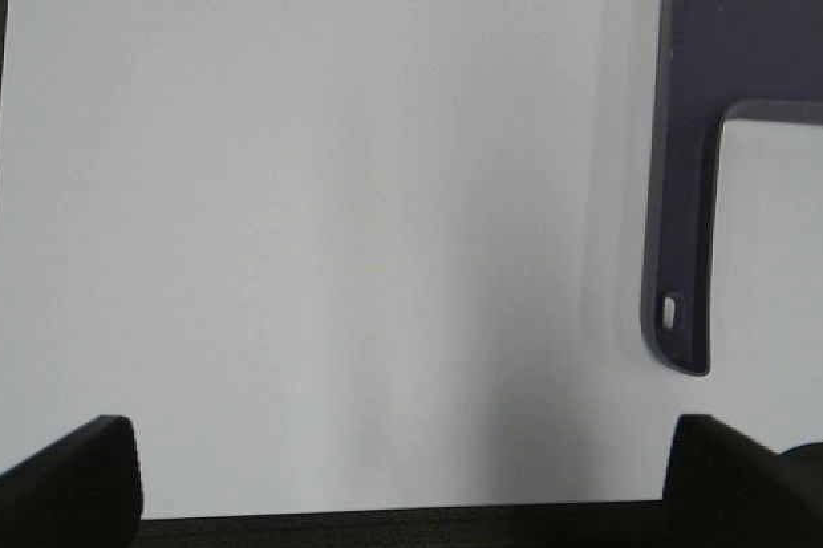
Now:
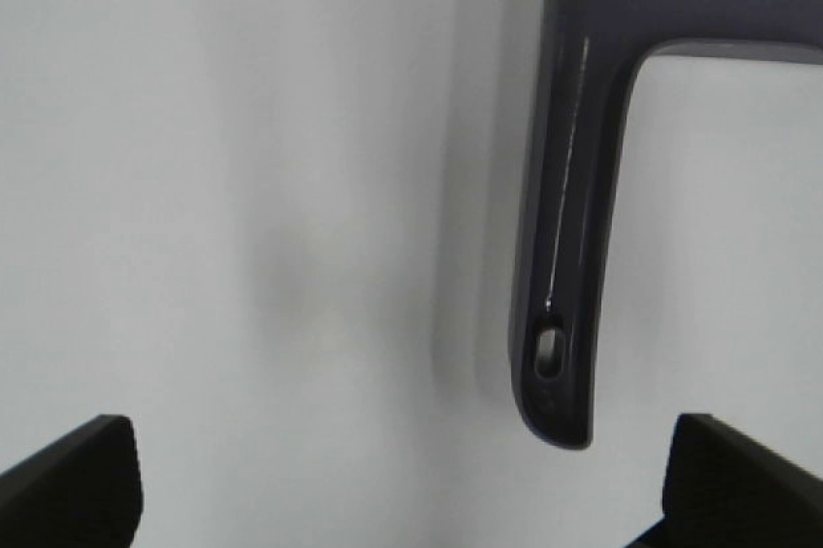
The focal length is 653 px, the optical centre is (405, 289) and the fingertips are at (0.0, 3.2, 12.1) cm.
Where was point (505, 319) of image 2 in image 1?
[636, 298]
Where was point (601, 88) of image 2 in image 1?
[700, 131]
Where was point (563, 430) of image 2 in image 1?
[686, 363]
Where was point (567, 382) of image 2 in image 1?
[687, 331]
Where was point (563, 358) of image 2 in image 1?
[684, 317]
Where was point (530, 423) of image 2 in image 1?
[661, 359]
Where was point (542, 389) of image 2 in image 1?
[668, 337]
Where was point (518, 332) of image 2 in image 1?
[649, 301]
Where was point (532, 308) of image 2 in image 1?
[659, 284]
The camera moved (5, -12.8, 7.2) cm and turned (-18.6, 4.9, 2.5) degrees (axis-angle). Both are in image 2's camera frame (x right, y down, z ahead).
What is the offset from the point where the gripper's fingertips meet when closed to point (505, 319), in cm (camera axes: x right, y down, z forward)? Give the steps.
In image 1: (636, 298)
Lens distortion: small
Corrected for the turn = (636, 298) rotated by (18.6, -4.9, -2.5) degrees = (580, 72)
Disparity in y = 72 - 319 = -247 px
Pixels from centre = 72 - 289 = -217 px
Depth = (focal length * move down - pixels from centre * move ahead) / disparity = (653 * (-12.8) - (-217) * 7.2) / (-247) = (-8358.4 - (-1562.4)) / (-247) = -6796 / (-247) = 27.5 cm
Right of the camera = (x - centre x) * depth / focal length = (505 - 405) * 27.5 / 653 = 4.2 cm
Down from the camera = (y - centre y) * depth / focal length = (319 - 289) * 27.5 / 653 = 1.3 cm
Offset = (right, down, depth) - fingertips = (4.2, 1.3, 27.5) - (0.0, 3.2, 12.1) = (4.2, -1.9, 15.4) cm
Between the fingers? no
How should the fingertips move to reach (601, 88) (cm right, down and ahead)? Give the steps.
In image 1: (700, 131)
Lens distortion: small
Corrected for the turn = (700, 131) rotated by (18.6, -4.9, -2.5) degrees = (660, -125)
Disparity in y = -125 - 88 = -213 px
Pixels from centre = -125 - 289 = -414 px
Depth = (focal length * move down - pixels from centre * move ahead) / disparity = (653 * (-12.8) - (-414) * 7.2) / (-213) = (-8358.4 - (-2980.8)) / (-213) = -5377.6 / (-213) = 25.2 cm
Right of the camera = (x - centre x) * depth / focal length = (601 - 405) * 25.2 / 653 = 7.6 cm
Down from the camera = (y - centre y) * depth / focal length = (88 - 289) * 25.2 / 653 = -7.8 cm
Offset = (right, down, depth) - fingertips = (7.6, -7.8, 25.2) - (0.0, 3.2, 12.1) = (7.6, -11.0, 13.1) cm
Between the fingers? no
